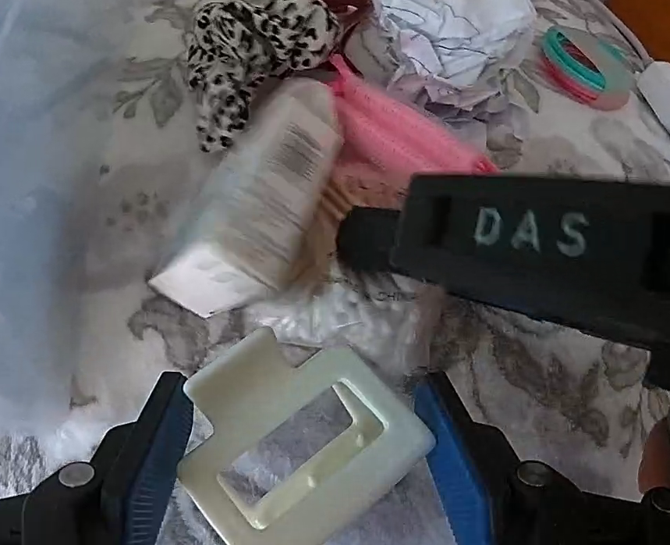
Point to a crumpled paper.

(451,35)

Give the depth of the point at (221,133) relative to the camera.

Around 17.4 centimeters

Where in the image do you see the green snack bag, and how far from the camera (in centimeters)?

Can't see any green snack bag

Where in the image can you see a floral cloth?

(537,347)

